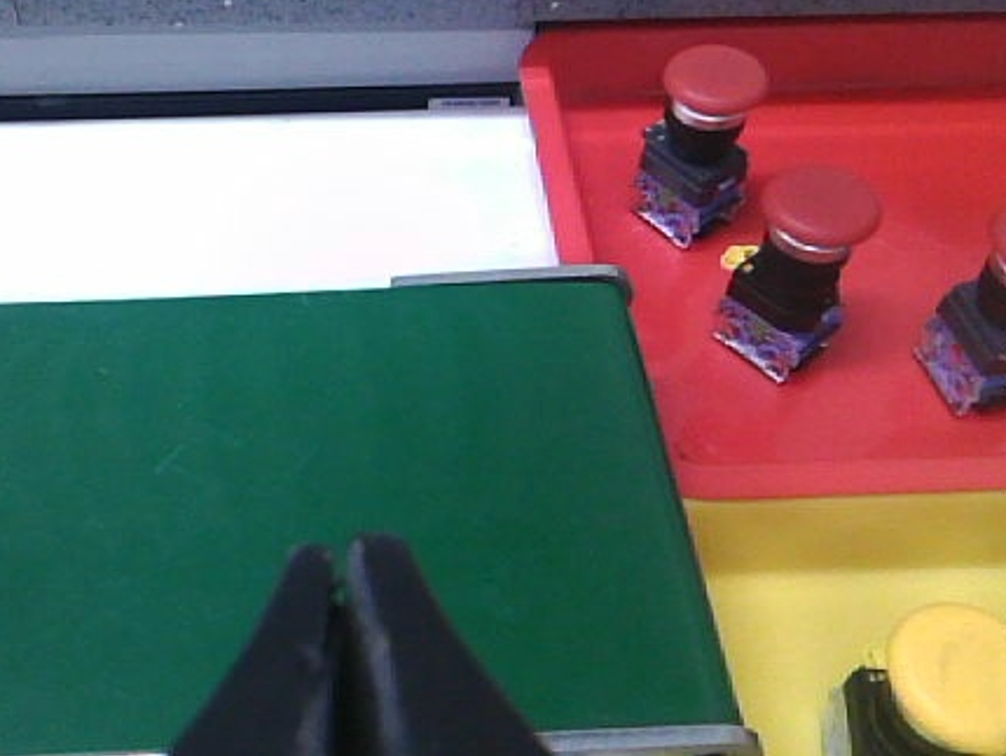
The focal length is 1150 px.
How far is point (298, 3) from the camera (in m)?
0.483
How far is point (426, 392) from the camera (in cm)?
34.9
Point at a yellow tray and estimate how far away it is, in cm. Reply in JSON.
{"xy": [810, 579], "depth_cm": 37.8}
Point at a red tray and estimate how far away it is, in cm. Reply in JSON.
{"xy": [962, 115], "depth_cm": 52.3}
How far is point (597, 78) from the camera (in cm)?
52.0
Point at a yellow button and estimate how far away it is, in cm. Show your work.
Pixel: (972, 684)
Edge pixels: (969, 607), (969, 752)
Span in the image = 752 - 607 = 145 px
Physical span: about 3.6 cm
Distance from the camera = focal length * physical span / span in the image = 1150 * 3.6 / 145 = 28.6 cm
